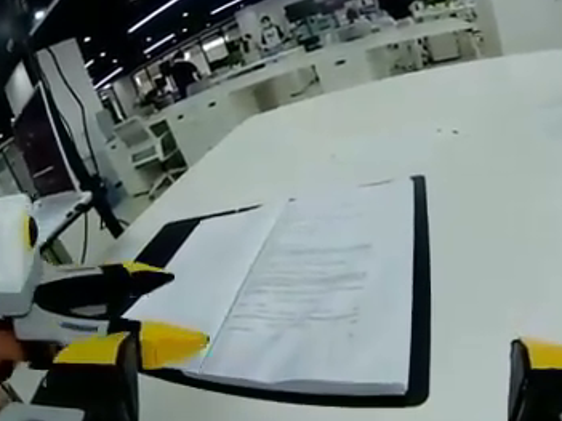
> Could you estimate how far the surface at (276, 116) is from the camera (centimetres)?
111.9 centimetres.
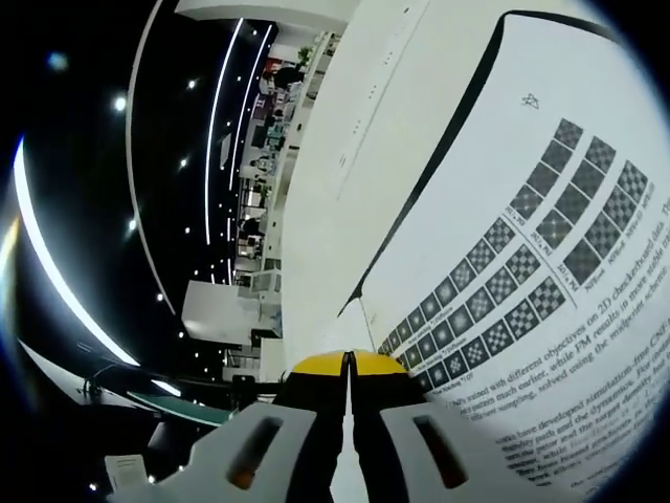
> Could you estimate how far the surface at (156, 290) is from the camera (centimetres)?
272.0 centimetres.
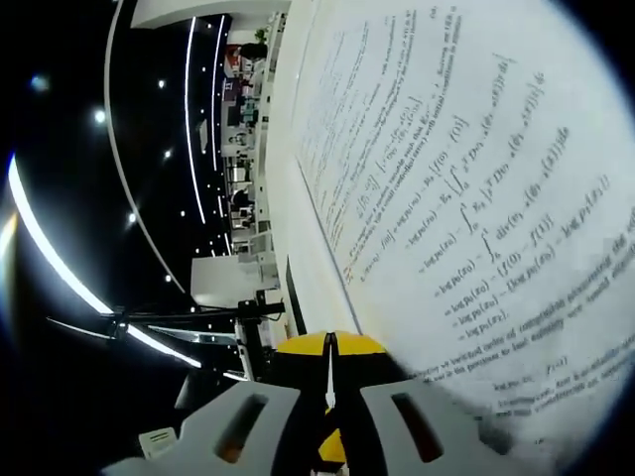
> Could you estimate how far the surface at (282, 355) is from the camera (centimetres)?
7.9 centimetres.
